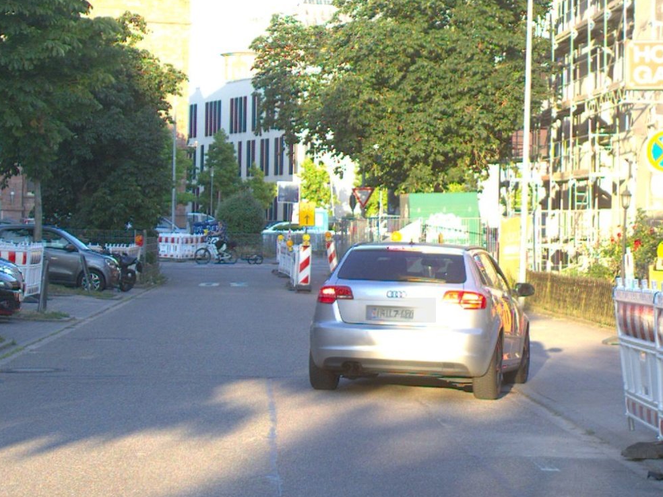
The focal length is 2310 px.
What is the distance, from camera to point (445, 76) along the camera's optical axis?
6432cm

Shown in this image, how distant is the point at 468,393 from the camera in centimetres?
2145

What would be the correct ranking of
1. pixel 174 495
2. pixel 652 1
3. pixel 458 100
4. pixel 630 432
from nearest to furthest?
1. pixel 174 495
2. pixel 630 432
3. pixel 652 1
4. pixel 458 100

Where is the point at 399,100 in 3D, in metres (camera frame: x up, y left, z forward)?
(4.16, -1.92, 65.24)

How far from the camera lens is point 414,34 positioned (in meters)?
64.5

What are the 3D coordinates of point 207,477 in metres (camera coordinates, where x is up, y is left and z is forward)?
(-1.32, 0.72, 13.41)

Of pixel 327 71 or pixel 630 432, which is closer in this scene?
pixel 630 432

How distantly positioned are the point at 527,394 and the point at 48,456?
27.2 feet

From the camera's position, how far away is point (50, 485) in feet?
42.4

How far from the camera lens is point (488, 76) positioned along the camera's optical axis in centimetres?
6329

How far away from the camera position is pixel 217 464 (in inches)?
558

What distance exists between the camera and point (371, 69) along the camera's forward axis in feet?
209

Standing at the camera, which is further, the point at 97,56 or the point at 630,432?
the point at 97,56

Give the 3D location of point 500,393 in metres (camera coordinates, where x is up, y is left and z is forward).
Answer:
(-1.29, -1.51, 20.75)

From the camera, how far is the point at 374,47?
2633 inches

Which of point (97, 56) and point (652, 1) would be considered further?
point (652, 1)

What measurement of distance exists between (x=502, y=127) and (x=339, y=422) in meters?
46.2

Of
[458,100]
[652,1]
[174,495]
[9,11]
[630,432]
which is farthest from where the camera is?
[458,100]

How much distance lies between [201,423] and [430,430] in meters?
1.71

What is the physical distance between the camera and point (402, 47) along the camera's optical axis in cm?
6517

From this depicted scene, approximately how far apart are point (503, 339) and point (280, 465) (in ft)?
21.5

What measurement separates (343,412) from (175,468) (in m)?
4.91

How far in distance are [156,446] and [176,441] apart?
14.0 inches
